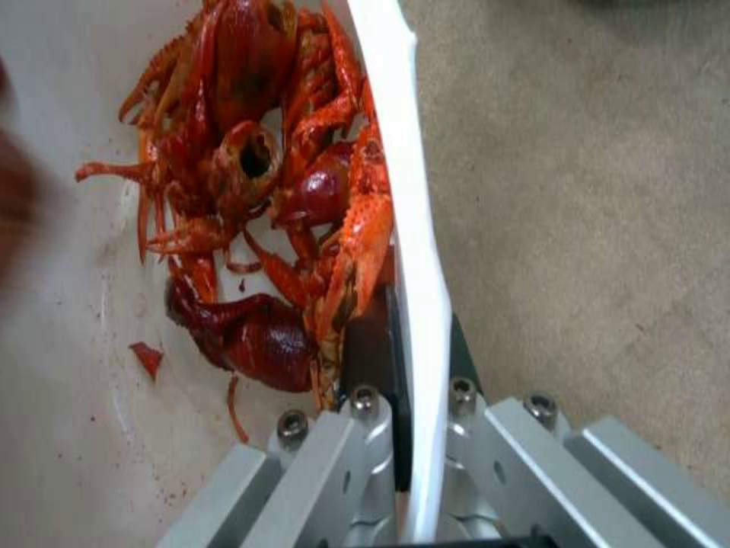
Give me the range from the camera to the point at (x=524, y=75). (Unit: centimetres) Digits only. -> 64.5
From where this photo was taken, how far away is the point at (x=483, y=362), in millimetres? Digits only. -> 700
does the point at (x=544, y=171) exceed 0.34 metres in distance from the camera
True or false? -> True
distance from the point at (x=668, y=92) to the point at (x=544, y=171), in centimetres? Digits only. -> 18.6
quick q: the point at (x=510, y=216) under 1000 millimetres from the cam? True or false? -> True
